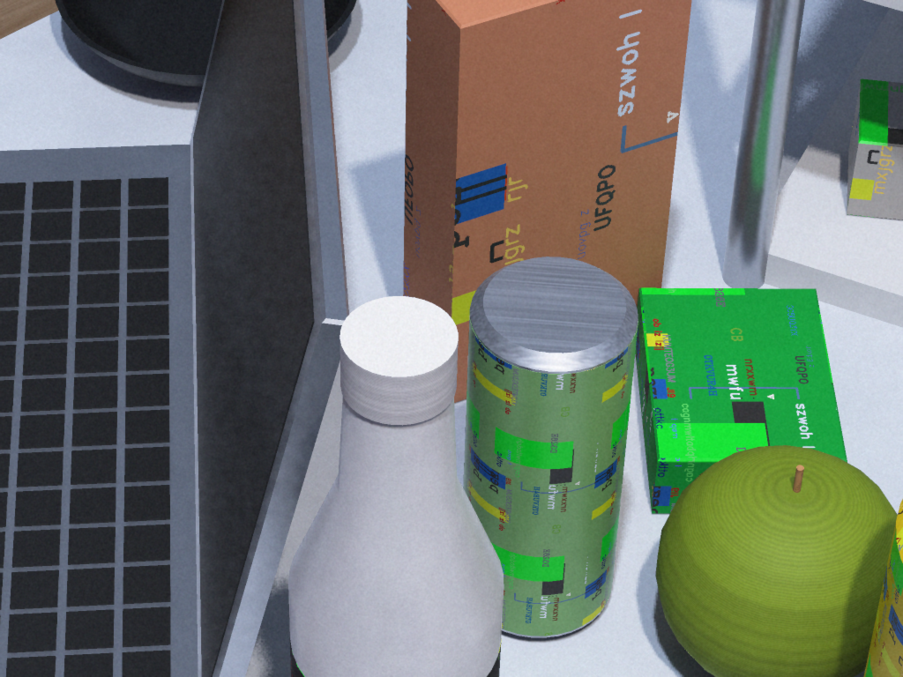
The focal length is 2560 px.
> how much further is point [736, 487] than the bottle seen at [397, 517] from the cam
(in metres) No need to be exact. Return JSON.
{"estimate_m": 0.16}
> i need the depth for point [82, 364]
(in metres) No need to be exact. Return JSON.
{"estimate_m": 0.95}
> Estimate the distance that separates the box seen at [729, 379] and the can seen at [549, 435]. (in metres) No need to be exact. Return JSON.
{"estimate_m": 0.15}
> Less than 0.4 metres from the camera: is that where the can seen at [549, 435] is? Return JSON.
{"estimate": false}
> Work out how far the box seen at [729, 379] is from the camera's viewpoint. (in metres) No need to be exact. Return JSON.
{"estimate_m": 0.93}
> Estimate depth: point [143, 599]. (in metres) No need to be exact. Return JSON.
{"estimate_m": 0.87}
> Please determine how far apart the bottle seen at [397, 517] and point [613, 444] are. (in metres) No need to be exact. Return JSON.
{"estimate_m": 0.16}
